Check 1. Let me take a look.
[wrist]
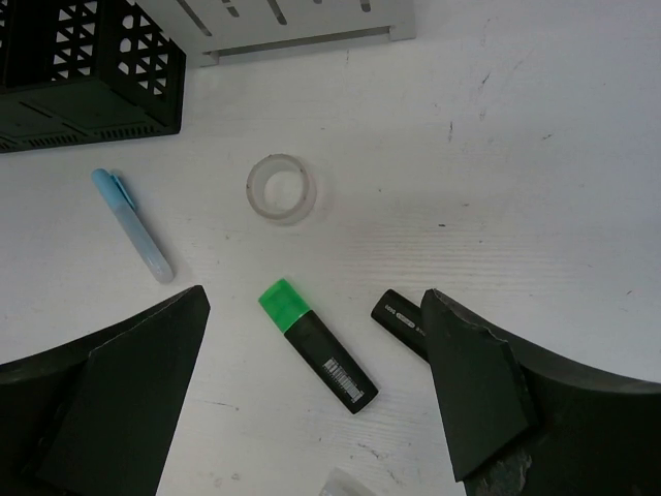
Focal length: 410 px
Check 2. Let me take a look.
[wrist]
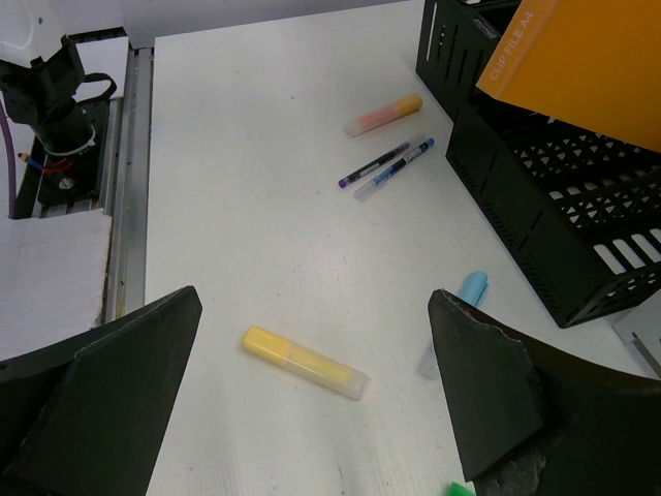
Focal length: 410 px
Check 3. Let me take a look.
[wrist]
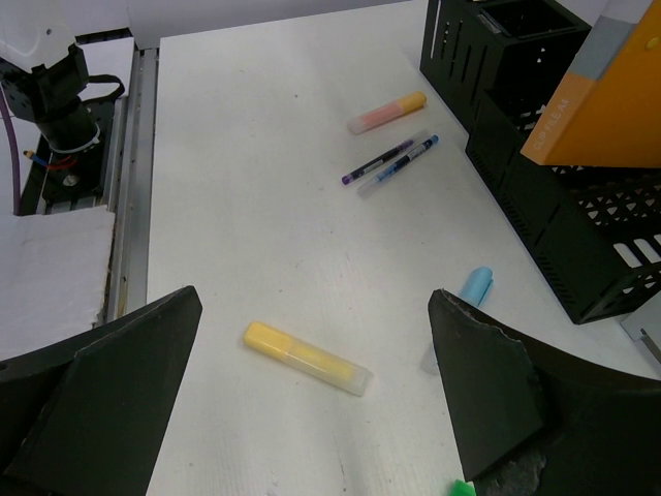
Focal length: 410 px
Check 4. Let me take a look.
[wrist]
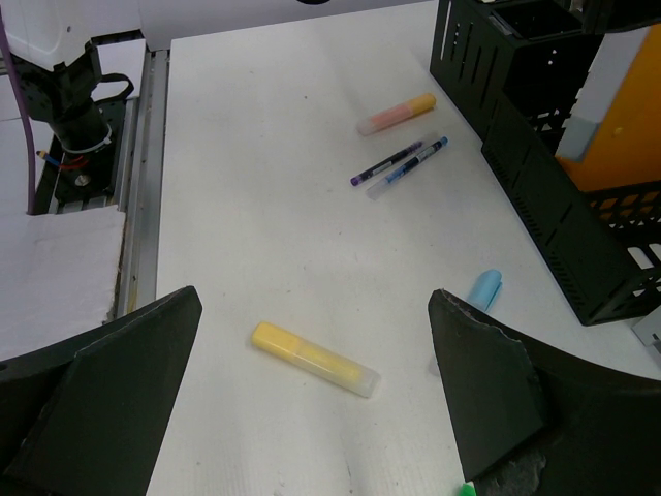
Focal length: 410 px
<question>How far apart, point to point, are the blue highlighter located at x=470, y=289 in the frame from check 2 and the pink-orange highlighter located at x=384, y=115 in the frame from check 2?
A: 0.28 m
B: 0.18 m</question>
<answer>A</answer>
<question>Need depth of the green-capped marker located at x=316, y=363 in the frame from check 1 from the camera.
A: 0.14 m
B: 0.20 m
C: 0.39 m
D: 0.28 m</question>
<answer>D</answer>
